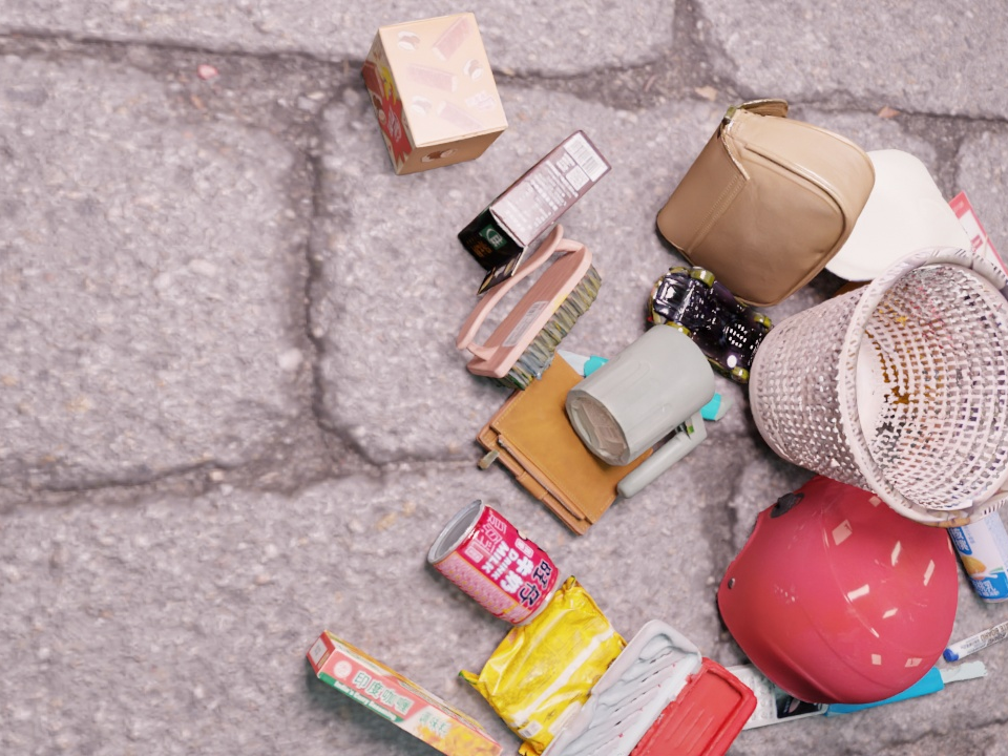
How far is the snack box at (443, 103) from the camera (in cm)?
77.5
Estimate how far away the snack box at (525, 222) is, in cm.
79.3
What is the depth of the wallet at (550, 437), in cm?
83.8
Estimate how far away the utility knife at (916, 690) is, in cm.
98.9
